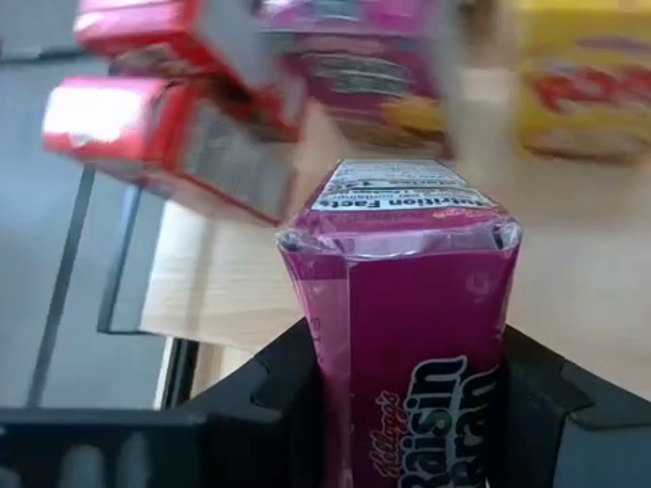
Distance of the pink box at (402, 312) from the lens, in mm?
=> 69 millimetres
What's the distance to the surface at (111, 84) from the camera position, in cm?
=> 20.8 centimetres
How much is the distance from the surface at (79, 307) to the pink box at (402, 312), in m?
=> 1.788 metres
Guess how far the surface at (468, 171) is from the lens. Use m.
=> 0.262 metres
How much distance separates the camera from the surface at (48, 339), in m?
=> 1.638 metres
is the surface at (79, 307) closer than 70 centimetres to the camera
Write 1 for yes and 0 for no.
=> 0
